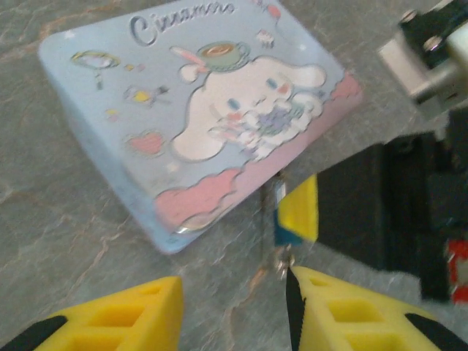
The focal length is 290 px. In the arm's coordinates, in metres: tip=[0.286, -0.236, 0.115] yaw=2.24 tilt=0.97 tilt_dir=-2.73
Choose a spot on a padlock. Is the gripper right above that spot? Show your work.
Padlock: pixel (284, 235)
Going straight down, the gripper lands at: (179, 301)
Error right in the picture ≈ 0.057 m
Error up in the picture ≈ 0.037 m
Picture right, in the arm's axes = (cos(yaw), sin(yaw)) = (cos(2.24), sin(2.24)) = (-0.620, 0.784)
Picture up, in the arm's axes = (-sin(yaw), cos(yaw)) = (-0.784, -0.620)
Move = error right × picture right + error up × picture up = 0.057 × (-0.620, 0.784) + 0.037 × (-0.784, -0.620) = (-0.064, 0.022) m
Goal = tip + move = (0.286, -0.236) + (-0.064, 0.022) = (0.222, -0.214) m
Distance to move = √((-0.064)² + 0.022²) = 0.068 m
Lined up (within 0.02 m)? 0.068 ≥ 0.02, so no
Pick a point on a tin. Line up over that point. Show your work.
Tin: pixel (205, 110)
Going straight down, the gripper lands at: (179, 301)
Error right in the picture ≈ -0.004 m
Error up in the picture ≈ 0.093 m
Picture right, in the arm's axes = (cos(yaw), sin(yaw)) = (cos(2.24), sin(2.24)) = (-0.620, 0.784)
Picture up, in the arm's axes = (-sin(yaw), cos(yaw)) = (-0.784, -0.620)
Move = error right × picture right + error up × picture up = -0.004 × (-0.620, 0.784) + 0.093 × (-0.784, -0.620) = (-0.070, -0.061) m
Goal = tip + move = (0.286, -0.236) + (-0.070, -0.061) = (0.216, -0.297) m
Distance to move = √((-0.070)² + (-0.061)²) = 0.093 m
Already lined up (within 0.02 m)? 0.093 ≥ 0.02, so no
